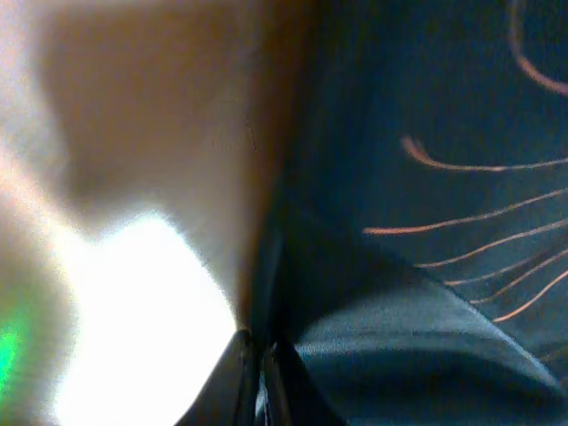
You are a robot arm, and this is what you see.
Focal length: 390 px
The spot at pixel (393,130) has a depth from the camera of 3in.
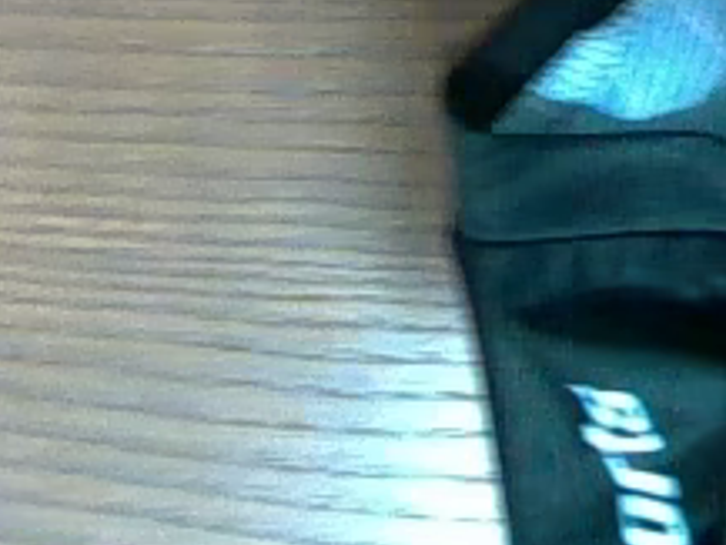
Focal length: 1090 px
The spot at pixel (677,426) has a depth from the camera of 6in.
